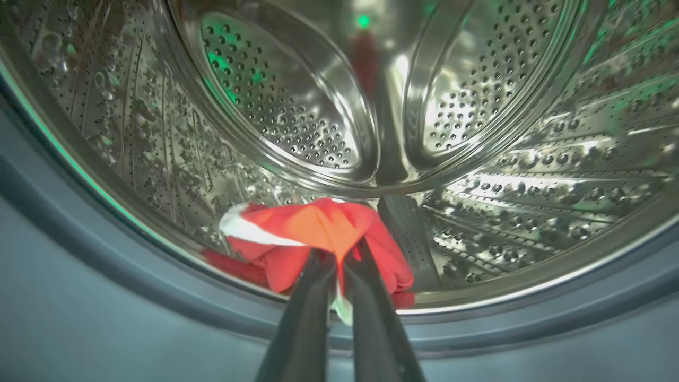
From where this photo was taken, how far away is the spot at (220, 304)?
163 millimeters

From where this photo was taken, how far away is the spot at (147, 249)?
147 millimeters

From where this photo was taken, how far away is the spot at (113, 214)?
135 millimeters

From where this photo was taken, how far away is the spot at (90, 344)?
107 millimeters

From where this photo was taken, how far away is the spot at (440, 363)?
161 millimeters

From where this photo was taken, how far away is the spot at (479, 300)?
176 millimeters

